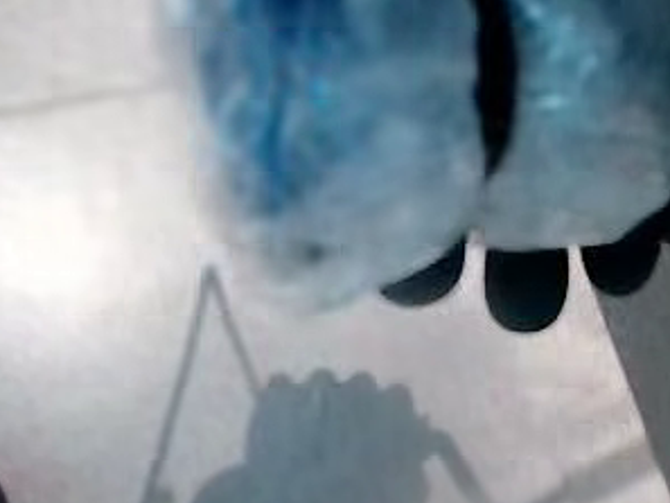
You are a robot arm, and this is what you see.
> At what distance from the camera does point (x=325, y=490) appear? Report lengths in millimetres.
Looks like 385 millimetres.
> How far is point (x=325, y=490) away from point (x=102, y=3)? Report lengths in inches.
My estimate is 11.8 inches.
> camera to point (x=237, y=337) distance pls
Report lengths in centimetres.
Roughly 40.5 centimetres.
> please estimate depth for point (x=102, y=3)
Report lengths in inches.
17.9 inches.
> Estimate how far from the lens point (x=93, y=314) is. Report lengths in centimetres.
The depth is 39.8 centimetres.
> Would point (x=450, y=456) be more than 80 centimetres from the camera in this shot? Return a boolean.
False
